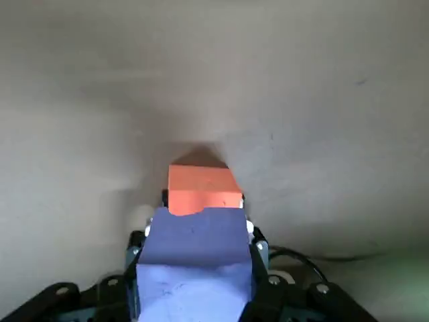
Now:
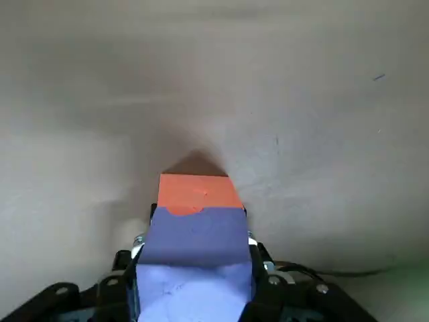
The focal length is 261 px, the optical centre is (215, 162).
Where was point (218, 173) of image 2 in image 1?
[219, 165]
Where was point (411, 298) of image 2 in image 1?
[395, 282]
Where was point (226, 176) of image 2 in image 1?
[227, 167]
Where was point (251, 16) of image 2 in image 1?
[250, 25]
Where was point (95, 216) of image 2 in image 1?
[109, 202]
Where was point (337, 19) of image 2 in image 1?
[325, 28]
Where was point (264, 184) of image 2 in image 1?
[261, 175]
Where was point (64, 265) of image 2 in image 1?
[80, 247]
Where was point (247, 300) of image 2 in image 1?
moved
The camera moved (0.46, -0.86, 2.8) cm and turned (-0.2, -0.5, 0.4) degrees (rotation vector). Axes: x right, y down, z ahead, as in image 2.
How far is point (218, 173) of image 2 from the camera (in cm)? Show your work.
Match in image 1: (219, 165)
Lens distortion: small
Corrected for the turn = (219, 165) rotated by (0.2, 0.5, -0.4) degrees = (221, 164)
Disparity in y = 164 - 173 = -9 px, too small to triangulate
Estimated depth ≈ 23.6 cm
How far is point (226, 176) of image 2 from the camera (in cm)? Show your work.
Match in image 1: (227, 167)
Lens distortion: small
Corrected for the turn = (227, 167) rotated by (0.2, 0.5, -0.4) degrees = (229, 166)
Disparity in y = 166 - 176 = -10 px
Pixels from centre = 166 - 162 = 4 px
Depth = (focal length * move down - pixels from centre * move ahead) / disparity = (261 * (-0.86) - 4 * 2.8) / (-10) = (-224.46 - 11.2) / (-10) = -235.66 / (-10) = 23.6 cm
